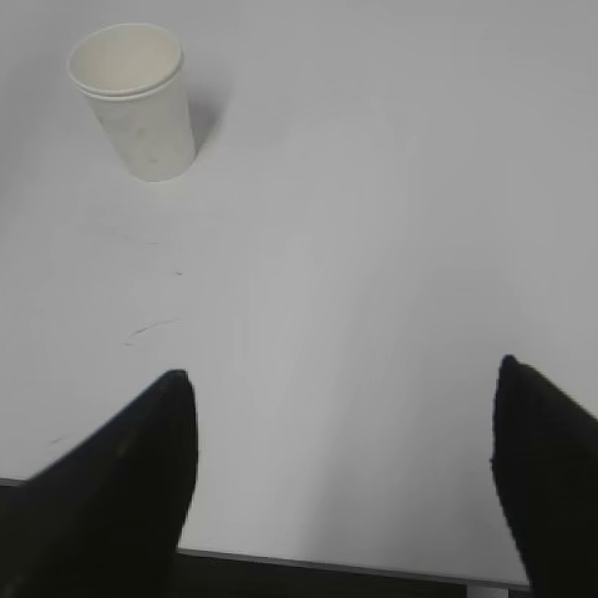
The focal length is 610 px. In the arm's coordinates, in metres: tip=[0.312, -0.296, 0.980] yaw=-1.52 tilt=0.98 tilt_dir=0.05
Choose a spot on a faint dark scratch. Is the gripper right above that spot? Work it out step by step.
Faint dark scratch: at (163, 323)
Where the gripper would land: (337, 557)
Gap right in the image ≈ -0.106 m
Gap up in the image ≈ 0.138 m
Image right, in the arm's axes = (cos(yaw), sin(yaw)) = (cos(-1.52), sin(-1.52)) = (0.051, -0.999)
Image up, in the arm's axes = (-sin(yaw), cos(yaw)) = (0.999, 0.051)
Move = gap right · image right + gap up · image up = -0.106 · (0.051, -0.999) + 0.138 · (0.999, 0.051) = (0.132, 0.113) m
New position = tip + move = (0.312, -0.296) + (0.132, 0.113) = (0.444, -0.183) m
Length of the move = √(0.132² + 0.113²) = 0.174 m
Lined up (within 0.02 m)? 0.174 ≥ 0.02, so no
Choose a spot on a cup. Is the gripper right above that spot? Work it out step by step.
Cup: at (125, 67)
Where the gripper would land: (337, 557)
Gap right in the image ≈ -0.144 m
Gap up in the image ≈ 0.311 m
Image right, in the arm's axes = (cos(yaw), sin(yaw)) = (cos(-1.52), sin(-1.52)) = (0.051, -0.999)
Image up, in the arm's axes = (-sin(yaw), cos(yaw)) = (0.999, 0.051)
Move = gap right · image right + gap up · image up = -0.144 · (0.051, -0.999) + 0.311 · (0.999, 0.051) = (0.303, 0.160) m
New position = tip + move = (0.312, -0.296) + (0.303, 0.160) = (0.615, -0.136) m
Length of the move = √(0.303² + 0.160²) = 0.343 m
Lined up (within 0.02 m)? 0.343 ≥ 0.02, so no
